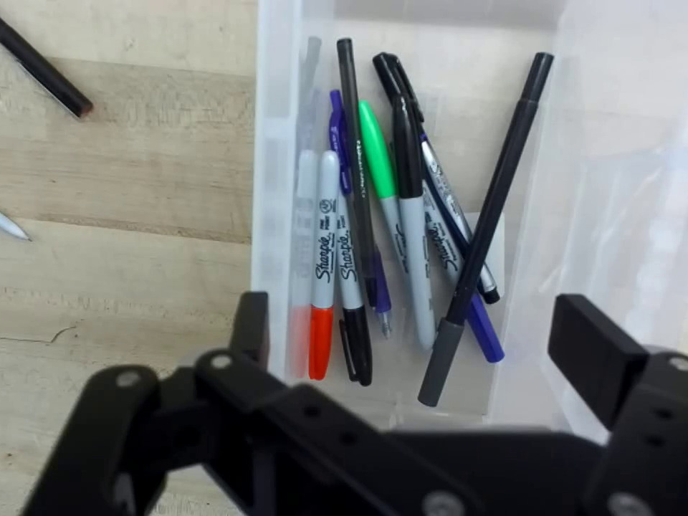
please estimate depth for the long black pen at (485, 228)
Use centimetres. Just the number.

27.5

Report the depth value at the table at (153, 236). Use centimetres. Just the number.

30.3

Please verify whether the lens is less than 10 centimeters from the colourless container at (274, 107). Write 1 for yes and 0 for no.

0

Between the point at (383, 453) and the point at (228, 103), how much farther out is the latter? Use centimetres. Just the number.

19.9

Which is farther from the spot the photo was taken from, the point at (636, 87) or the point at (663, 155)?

point at (636, 87)

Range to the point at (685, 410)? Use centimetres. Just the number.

9.7

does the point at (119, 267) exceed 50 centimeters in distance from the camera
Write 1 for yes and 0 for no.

0

